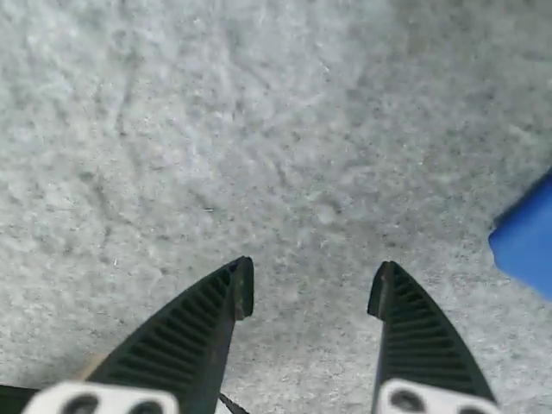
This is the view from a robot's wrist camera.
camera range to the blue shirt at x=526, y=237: 17.4 cm
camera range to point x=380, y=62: 15.9 cm
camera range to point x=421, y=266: 21.0 cm
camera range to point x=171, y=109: 17.7 cm
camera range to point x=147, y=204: 20.5 cm
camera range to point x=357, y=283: 22.0 cm
